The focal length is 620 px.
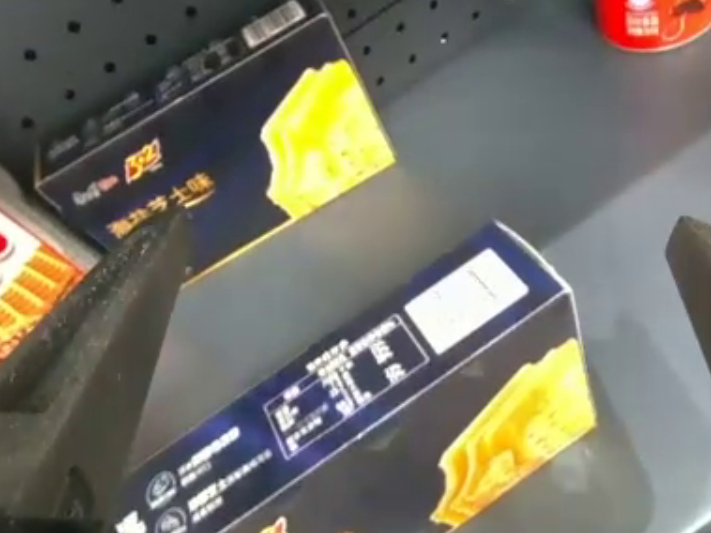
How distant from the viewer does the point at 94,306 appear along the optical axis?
0.313 ft

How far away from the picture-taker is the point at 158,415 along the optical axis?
32.7 cm

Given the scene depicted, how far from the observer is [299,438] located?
171mm

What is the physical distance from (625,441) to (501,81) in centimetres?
22.4

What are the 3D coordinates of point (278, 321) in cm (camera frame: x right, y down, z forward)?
(-4.0, 2.9, 33.2)

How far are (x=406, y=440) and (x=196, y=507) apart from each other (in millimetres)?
60

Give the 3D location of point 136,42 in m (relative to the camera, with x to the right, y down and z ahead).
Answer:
(-0.108, -0.111, 0.312)

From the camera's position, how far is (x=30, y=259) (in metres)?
0.302

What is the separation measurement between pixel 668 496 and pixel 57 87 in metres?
0.325

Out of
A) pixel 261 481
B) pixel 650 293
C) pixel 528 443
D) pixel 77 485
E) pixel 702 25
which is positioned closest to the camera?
pixel 77 485

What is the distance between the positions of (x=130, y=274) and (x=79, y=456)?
31 mm

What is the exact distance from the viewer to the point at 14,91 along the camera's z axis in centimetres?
30.2

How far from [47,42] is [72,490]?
274 millimetres

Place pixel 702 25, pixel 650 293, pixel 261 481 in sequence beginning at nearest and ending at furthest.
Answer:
pixel 261 481, pixel 650 293, pixel 702 25

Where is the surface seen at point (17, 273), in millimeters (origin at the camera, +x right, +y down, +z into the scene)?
(-160, 3, 302)

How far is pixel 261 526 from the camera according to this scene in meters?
0.170

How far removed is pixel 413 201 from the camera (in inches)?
13.56

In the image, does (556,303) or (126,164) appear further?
(126,164)

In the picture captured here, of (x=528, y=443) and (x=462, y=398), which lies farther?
(x=528, y=443)

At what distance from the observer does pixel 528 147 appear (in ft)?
1.107

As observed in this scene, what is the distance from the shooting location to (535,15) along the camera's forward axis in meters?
0.392

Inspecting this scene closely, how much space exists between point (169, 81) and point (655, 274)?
0.803 feet
